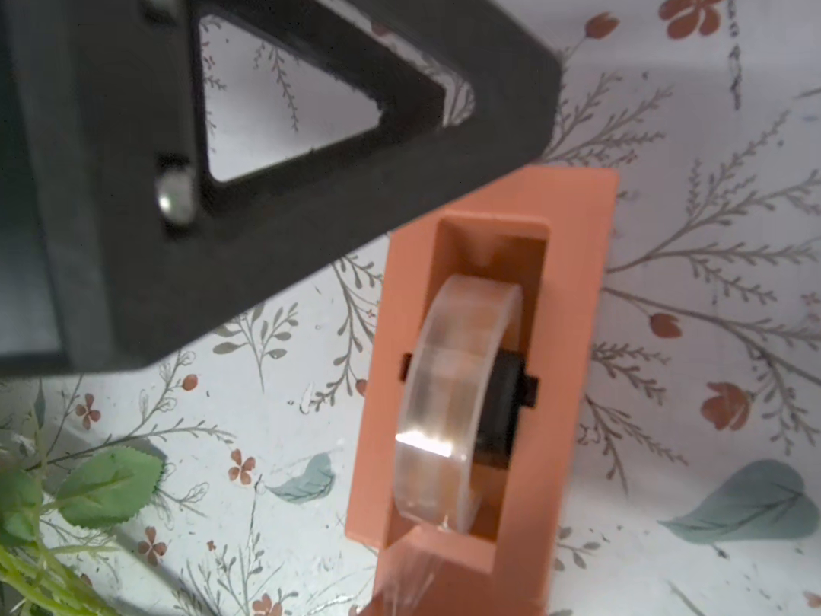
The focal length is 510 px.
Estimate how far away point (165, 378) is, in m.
0.207
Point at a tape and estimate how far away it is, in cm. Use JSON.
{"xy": [405, 582], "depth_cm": 12.9}
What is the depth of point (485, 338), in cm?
9.2
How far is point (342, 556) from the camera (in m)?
0.176
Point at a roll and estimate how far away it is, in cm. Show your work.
Location: (450, 398)
Edges: (404, 390), (481, 407)
Size in pixels = √((481 − 404)² + (407 − 390)²) = 79 px
Physical size ≈ 1.4 cm
Distance from the camera = focal length × physical size ÷ size in pixels = 510 × 1.4 ÷ 79 = 9.0 cm
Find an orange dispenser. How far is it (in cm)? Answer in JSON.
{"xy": [568, 367], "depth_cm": 9.4}
